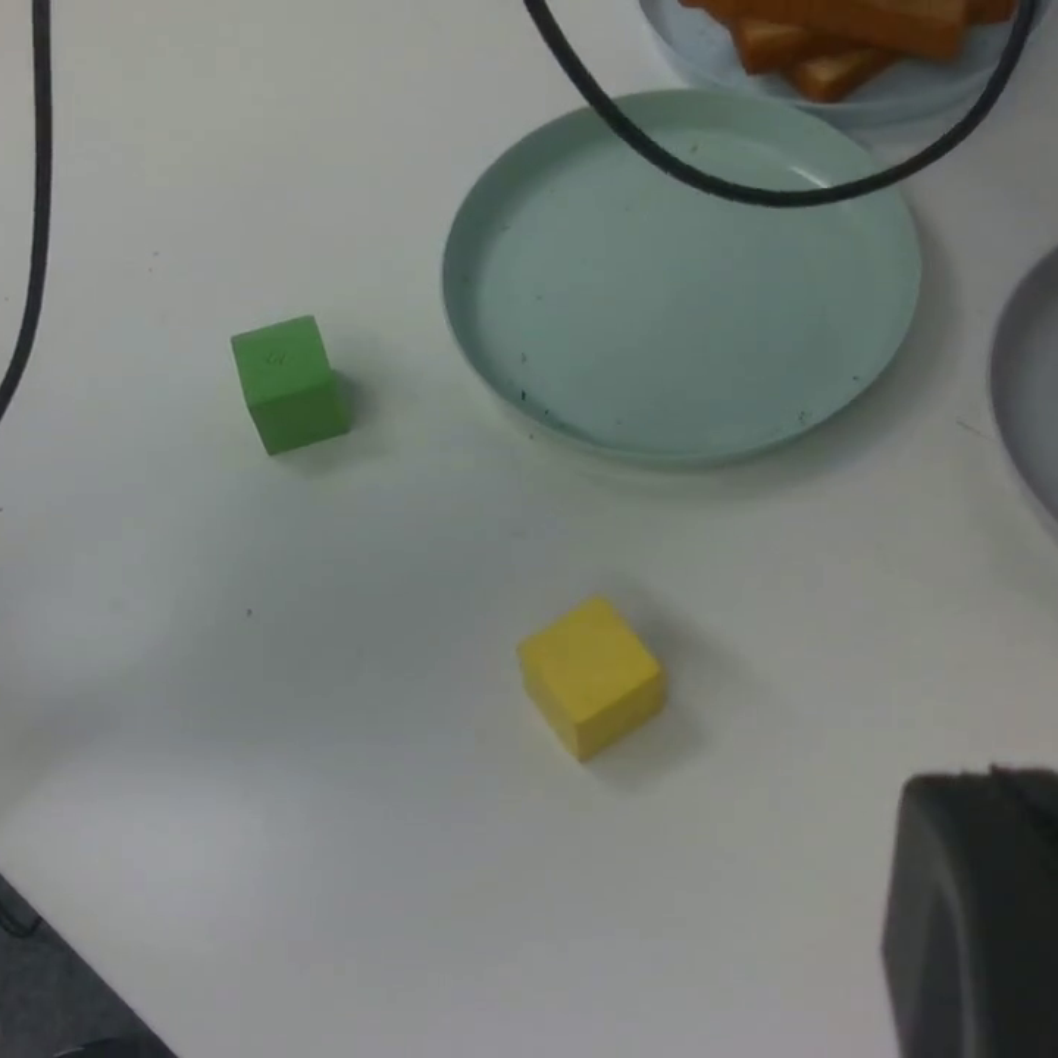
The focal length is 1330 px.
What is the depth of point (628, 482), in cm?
50.8
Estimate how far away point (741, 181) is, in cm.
57.0
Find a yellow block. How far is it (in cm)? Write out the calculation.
Position in the image: (587, 666)
Edge pixels: (556, 623), (628, 731)
Size in the image = √((628 − 556)² + (731 − 623)²) = 130 px
Actual size ≈ 4.4 cm
Distance from the camera = focal length × actual size / size in the image = 1330 × 4.4 / 130 = 45.0 cm
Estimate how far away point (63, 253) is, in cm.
60.2
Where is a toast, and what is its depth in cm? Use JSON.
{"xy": [829, 75], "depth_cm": 57.1}
